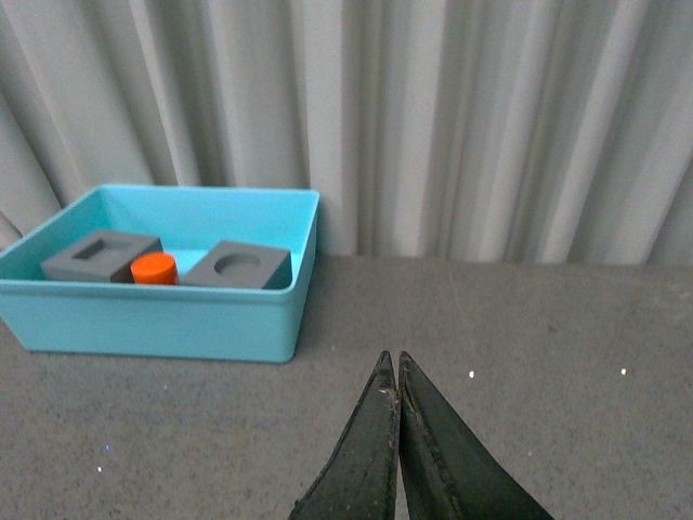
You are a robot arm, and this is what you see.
Check whether the distance from the camera to the surface at (524, 130) exceeds 120 cm.
(1) Yes
(2) No
Answer: (2)
Between the surface at (416, 349) and the surface at (582, 160), how far is it?
(1) 33.4 cm
(2) 55.6 cm
Answer: (1)
Please report the distance between the lens and the surface at (640, 291).
(1) 28.8 cm
(2) 57.4 cm
Answer: (2)
Along the viewing direction, how far away is the surface at (582, 160)?
(1) 102.4 cm
(2) 55.8 cm
Answer: (2)
Estimate how far from the lens the surface at (174, 248) is.
(1) 24.3 cm
(2) 105.2 cm
(3) 39.6 cm
(4) 64.6 cm
Answer: (4)
Is the surface at (640, 155) located more distant from the camera compared to the surface at (416, 349)?
(1) No
(2) Yes
Answer: (2)
